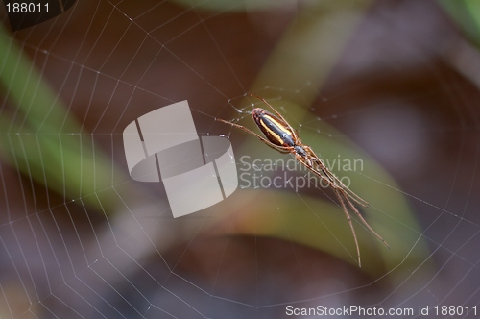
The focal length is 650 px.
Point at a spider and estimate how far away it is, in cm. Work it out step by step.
Location: (307, 159)
Edges: (250, 94), (388, 246)
Size in the image = sqrt((388 - 250)^2 + (246 - 94)^2) = 205 px
Real size ≈ 2.9 cm
Depth = focal length * real size / size in the image = 650 * 2.9 / 205 = 9.2 cm
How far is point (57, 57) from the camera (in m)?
0.102
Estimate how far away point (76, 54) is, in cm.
10.2
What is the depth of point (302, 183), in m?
0.104
